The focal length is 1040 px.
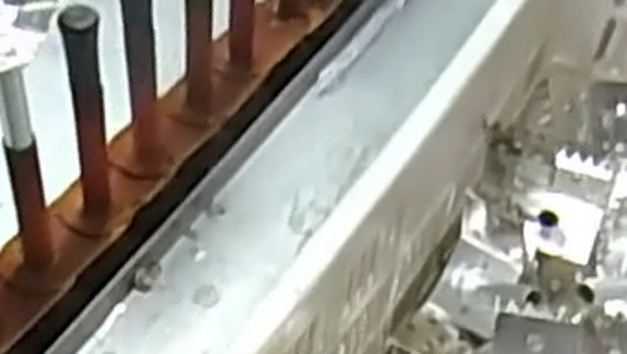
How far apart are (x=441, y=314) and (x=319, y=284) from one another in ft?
0.583

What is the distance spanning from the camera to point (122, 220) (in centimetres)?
58.1

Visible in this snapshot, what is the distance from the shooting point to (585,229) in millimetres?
681

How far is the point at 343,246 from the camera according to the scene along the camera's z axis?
19.48 inches

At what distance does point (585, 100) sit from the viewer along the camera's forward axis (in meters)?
0.731

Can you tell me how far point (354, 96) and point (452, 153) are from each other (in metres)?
0.099

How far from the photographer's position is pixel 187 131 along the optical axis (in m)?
0.628

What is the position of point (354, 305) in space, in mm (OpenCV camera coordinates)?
(21, 66, 556)

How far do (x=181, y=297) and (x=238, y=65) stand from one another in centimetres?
16.6

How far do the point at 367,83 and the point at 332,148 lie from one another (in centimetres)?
6.2

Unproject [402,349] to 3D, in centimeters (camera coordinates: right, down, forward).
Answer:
(5.5, 10.7, 67.5)

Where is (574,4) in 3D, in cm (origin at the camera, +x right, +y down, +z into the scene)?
(18.2, -12.2, 74.9)

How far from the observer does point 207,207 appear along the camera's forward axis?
2.037 ft

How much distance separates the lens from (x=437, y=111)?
1.815 feet

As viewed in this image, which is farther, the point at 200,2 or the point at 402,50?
the point at 402,50

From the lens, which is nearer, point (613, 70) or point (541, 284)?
point (541, 284)

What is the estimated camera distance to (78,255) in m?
0.569

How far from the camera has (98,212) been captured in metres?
0.578

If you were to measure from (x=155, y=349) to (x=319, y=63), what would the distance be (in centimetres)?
24.1

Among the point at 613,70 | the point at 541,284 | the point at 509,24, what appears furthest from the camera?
the point at 613,70

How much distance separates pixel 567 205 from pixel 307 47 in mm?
197

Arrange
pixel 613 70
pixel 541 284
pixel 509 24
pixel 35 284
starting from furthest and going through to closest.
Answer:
1. pixel 613 70
2. pixel 541 284
3. pixel 509 24
4. pixel 35 284
